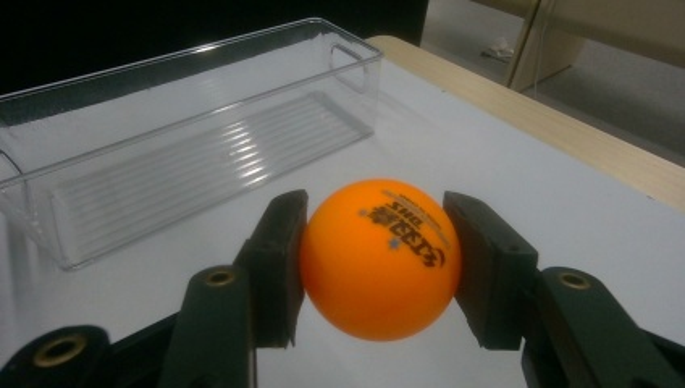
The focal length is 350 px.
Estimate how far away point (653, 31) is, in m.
1.21
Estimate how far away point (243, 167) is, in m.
0.27
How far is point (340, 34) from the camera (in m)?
0.31
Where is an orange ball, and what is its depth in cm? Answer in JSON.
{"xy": [378, 251], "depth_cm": 6.8}
